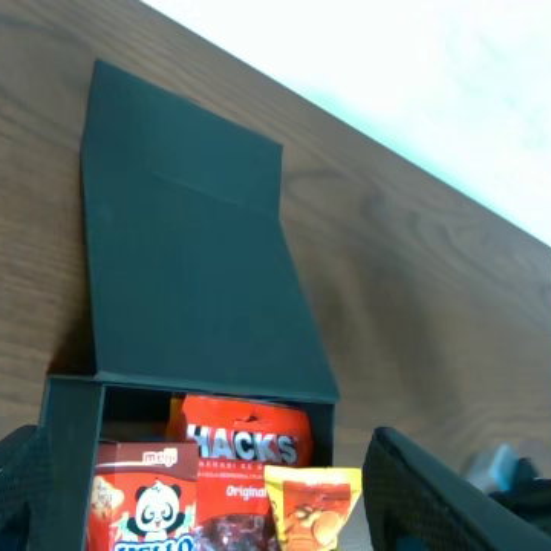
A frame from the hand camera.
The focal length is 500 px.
Question: For a person standing opposite the camera and facing it, which side of the red pack at (144,482) is the yellow-and-orange packet at (314,495) on from their point of view, right or left?
Answer: left

Question: To nest the yellow-and-orange packet at (314,495) onto the red pack at (144,482), which horizontal direction must the yellow-and-orange packet at (314,495) move as the camera sees it: right or left?
Answer: left

